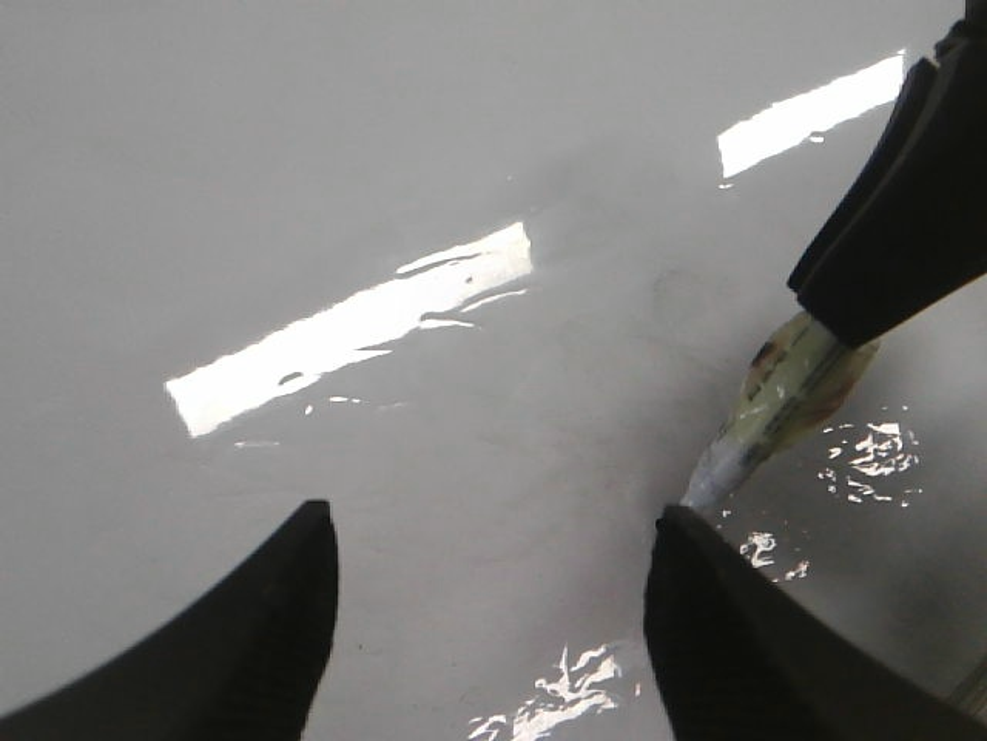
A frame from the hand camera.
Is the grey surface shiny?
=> Yes, it's shiny.
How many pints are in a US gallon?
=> There are 8 US pints in a US gallon.
fingertips—the spot at (770, 416) distance?
=> 13.2 cm
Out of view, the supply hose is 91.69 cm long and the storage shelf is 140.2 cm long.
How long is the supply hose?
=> 91.69 cm
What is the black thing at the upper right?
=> Seems to be another gripper or tool
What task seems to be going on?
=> A robot seems to be moving a small held item against or near a glossy surface, though the exact purpose is unclear.
